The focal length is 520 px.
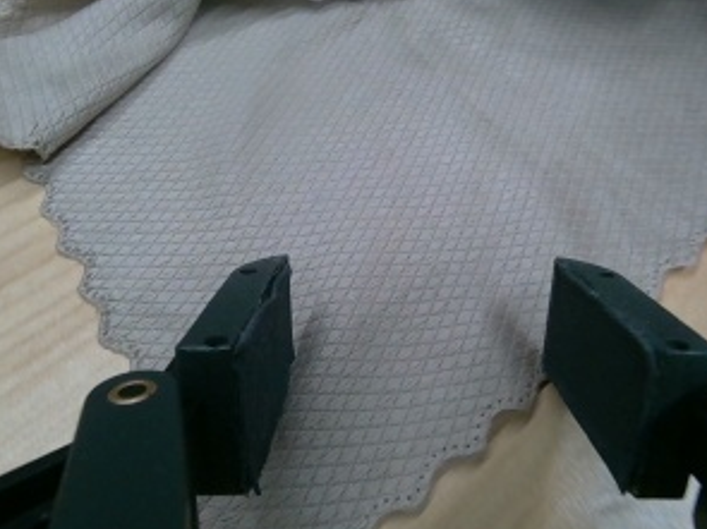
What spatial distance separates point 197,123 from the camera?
0.480 ft

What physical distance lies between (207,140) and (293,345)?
7.4 cm

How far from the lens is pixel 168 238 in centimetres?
12.6

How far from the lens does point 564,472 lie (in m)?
0.096

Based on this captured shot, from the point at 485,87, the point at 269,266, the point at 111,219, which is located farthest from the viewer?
the point at 485,87

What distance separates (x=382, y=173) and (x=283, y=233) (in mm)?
31

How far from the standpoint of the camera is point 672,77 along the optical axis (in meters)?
0.152

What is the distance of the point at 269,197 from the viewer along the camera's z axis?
5.20 inches

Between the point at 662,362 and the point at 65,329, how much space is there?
0.113 meters

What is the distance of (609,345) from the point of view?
71mm

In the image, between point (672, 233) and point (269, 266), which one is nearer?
point (269, 266)

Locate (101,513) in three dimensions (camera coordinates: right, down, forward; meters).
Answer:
(-0.022, 0.022, 0.046)

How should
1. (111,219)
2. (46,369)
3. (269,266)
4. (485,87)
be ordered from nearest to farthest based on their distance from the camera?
1. (269,266)
2. (46,369)
3. (111,219)
4. (485,87)

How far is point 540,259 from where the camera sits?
12.0 cm

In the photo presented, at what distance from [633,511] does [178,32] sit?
173mm

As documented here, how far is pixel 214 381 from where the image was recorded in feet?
0.211

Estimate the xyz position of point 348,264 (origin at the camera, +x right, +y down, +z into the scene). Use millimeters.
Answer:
(-1, 0, 118)

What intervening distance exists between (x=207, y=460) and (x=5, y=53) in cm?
14.1

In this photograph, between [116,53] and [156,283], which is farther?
[116,53]

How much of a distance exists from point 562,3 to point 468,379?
13.7cm

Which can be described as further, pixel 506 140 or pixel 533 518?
pixel 506 140

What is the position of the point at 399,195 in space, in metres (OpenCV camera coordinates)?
(0.012, -0.018, 0.131)

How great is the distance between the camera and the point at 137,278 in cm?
12.0
